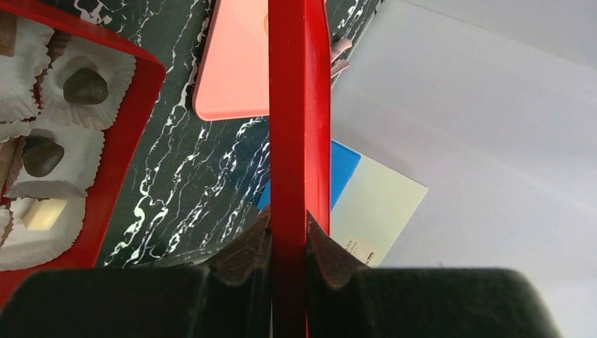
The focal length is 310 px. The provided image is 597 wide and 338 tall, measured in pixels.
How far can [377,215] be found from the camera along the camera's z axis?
0.663m

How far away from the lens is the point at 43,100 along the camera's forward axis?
0.235 metres

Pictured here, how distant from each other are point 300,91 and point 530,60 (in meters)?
0.776

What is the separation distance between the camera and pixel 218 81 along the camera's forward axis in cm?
40.5

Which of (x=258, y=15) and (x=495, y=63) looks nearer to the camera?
(x=258, y=15)

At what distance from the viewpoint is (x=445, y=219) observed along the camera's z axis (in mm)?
688

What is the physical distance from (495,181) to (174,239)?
666 millimetres

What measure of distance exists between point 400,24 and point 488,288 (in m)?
0.844

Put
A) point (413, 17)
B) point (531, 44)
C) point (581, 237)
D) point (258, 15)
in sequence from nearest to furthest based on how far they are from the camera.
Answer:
point (258, 15)
point (581, 237)
point (531, 44)
point (413, 17)

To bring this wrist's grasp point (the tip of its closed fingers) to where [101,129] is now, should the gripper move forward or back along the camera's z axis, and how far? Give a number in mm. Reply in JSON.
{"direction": "forward", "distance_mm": 142}

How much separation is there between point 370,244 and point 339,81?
16.50 inches

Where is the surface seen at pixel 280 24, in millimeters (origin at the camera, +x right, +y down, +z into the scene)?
(-4, -45, 93)

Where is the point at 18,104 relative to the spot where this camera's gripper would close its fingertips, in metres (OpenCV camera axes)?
(-0.202, -0.068, 0.074)

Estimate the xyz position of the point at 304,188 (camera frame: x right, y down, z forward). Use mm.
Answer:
(4, 5, 97)

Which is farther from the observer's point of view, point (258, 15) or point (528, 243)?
point (528, 243)

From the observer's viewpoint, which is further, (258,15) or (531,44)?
(531,44)

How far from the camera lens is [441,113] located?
0.701m

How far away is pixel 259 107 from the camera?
51.9 cm

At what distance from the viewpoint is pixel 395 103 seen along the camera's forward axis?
2.431 ft

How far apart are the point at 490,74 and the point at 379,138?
274 millimetres

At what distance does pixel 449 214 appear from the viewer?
0.685m

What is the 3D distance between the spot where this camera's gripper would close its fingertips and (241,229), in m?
0.620

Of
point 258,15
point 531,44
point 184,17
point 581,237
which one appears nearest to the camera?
point 184,17

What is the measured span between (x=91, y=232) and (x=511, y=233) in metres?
0.752

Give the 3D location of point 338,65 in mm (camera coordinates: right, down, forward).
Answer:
(99, -229, 654)

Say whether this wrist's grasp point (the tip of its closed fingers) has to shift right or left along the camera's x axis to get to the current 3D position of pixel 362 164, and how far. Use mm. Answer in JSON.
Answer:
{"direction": "right", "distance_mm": 151}

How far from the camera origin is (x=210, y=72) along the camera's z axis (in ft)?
1.255
